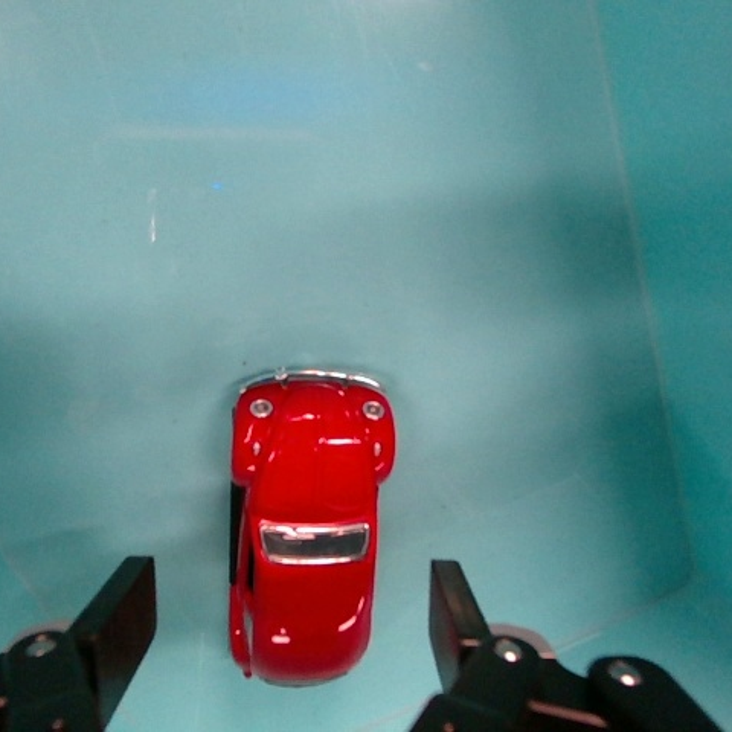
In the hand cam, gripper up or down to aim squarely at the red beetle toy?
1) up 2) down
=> 1)
